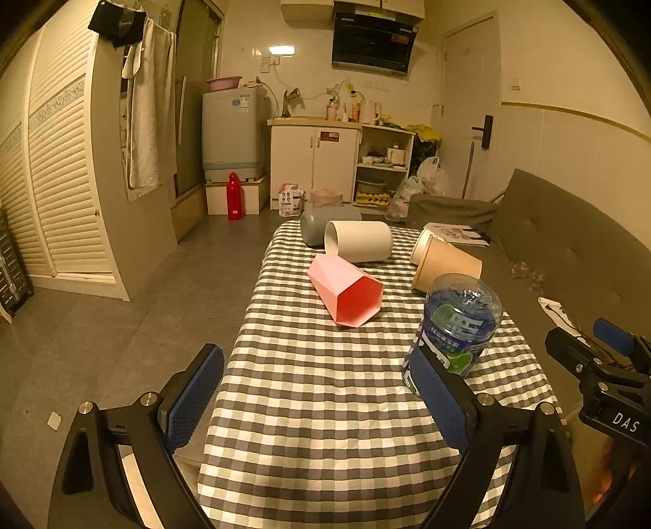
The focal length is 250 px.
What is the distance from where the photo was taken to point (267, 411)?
0.625 feet

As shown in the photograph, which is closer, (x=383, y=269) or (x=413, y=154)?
(x=383, y=269)

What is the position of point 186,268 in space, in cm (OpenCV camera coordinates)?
(-72.2, -5.5, 126.8)

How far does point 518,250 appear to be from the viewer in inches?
35.19

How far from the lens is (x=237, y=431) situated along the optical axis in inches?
6.72

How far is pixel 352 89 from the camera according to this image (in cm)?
180.8

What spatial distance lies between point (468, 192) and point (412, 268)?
157.8cm

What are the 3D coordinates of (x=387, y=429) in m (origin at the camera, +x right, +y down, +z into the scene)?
(0.061, 0.128, 0.179)

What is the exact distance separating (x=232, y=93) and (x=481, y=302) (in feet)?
6.629

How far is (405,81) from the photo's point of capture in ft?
5.637

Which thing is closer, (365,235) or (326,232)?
(365,235)

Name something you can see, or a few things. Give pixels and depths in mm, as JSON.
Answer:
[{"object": "blue cut-off plastic bottle", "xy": [454, 332], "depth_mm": 163}, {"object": "brown paper cup", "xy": [446, 265], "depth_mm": 297}, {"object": "grey cup", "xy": [321, 223], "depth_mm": 419}, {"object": "white cup", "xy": [360, 241], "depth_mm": 373}, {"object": "checked table", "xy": [317, 407], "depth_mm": 197}, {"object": "pink hexagonal cup", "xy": [346, 291], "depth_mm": 256}]

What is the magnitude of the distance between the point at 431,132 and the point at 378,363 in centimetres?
230.2

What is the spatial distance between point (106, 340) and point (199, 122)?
1.707 metres

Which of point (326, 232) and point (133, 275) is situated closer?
point (326, 232)

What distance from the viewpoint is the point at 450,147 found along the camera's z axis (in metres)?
1.698

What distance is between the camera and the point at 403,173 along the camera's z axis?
2.038 metres

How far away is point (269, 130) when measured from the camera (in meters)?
1.827
